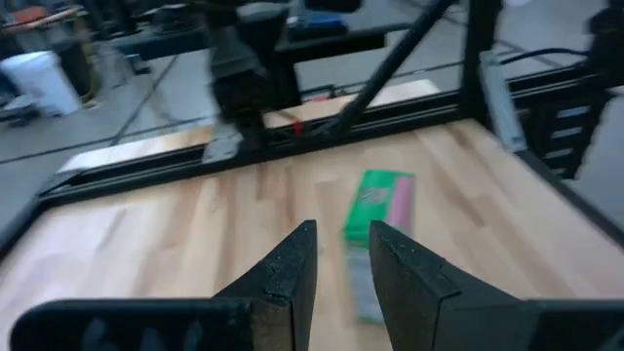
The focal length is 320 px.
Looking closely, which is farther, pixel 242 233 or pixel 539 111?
pixel 539 111

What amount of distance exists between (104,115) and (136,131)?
731mm

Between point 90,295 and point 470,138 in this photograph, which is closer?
point 90,295

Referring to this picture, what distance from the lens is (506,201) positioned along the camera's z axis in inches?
14.51

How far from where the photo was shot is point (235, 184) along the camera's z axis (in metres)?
0.49

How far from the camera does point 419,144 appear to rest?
485 millimetres

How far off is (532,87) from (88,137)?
337.5 cm

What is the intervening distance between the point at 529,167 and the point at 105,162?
0.70 meters

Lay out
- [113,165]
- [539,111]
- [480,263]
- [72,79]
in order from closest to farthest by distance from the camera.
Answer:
[480,263] < [539,111] < [113,165] < [72,79]

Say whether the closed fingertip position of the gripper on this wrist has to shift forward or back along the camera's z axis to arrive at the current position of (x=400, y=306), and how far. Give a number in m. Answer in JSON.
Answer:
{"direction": "back", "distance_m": 0.032}

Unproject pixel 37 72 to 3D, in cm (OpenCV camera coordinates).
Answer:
(-279.2, -106.8, 315.0)

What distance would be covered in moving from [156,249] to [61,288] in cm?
11.4

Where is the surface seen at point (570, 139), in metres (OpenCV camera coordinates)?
(0.450, -0.068, 0.549)

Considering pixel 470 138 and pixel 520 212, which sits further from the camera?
pixel 470 138

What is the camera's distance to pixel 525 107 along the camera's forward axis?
51.3 centimetres

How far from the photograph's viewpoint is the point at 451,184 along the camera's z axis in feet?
1.33

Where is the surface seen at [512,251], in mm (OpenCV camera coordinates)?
(200, 73, 317)

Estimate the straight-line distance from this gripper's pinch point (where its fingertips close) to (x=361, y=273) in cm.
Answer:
14.1

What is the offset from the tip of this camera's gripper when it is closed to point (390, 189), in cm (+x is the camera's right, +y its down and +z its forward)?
(4.7, -1.1, 12.8)

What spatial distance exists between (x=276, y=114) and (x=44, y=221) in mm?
410

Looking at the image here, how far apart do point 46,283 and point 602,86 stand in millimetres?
861

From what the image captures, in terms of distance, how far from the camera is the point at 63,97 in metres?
3.38

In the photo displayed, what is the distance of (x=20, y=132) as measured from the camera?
3209 millimetres

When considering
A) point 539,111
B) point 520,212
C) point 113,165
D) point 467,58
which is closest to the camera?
point 520,212

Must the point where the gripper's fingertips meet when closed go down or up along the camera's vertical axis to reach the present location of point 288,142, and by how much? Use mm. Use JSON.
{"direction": "up", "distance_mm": 78}

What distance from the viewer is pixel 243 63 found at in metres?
0.44

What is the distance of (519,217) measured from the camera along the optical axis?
348 millimetres
